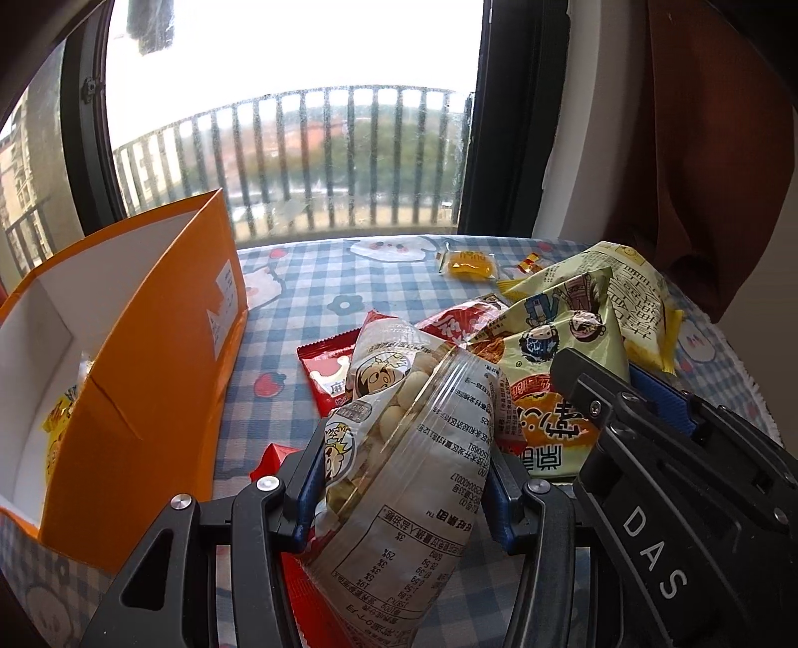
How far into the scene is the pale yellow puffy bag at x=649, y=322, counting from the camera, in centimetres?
15.8 centimetres.
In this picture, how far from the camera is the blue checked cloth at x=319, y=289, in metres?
0.280 metres.
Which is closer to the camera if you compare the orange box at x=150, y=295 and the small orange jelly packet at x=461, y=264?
The orange box.
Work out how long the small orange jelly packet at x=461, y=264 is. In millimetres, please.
64 millimetres.
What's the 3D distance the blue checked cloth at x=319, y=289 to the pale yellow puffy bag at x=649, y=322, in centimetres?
27.6 centimetres.
